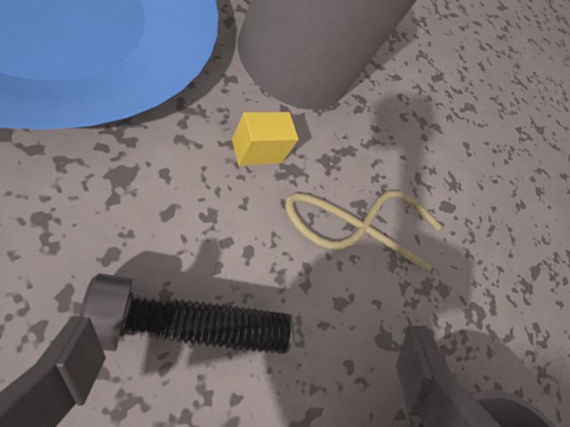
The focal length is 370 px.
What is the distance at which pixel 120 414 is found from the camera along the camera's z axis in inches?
6.24

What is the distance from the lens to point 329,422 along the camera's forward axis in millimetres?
190

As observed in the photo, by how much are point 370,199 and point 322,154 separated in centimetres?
4.5

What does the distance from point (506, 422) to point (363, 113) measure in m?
0.22

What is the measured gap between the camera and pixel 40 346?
0.516 ft

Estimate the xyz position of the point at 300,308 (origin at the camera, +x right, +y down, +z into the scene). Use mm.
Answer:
(9, 53, 209)

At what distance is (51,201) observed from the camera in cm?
18.1

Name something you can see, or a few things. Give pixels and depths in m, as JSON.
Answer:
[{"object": "block", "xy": [264, 138], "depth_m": 0.209}, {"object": "bolt", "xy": [181, 319], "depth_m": 0.160}]

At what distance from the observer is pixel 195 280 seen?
0.19m

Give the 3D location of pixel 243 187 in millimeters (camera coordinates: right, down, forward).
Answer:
(-25, -16, 225)

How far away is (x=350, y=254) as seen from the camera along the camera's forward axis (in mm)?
235

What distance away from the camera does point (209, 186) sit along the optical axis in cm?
21.7

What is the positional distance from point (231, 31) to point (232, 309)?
204 mm

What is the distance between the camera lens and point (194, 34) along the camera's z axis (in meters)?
0.23
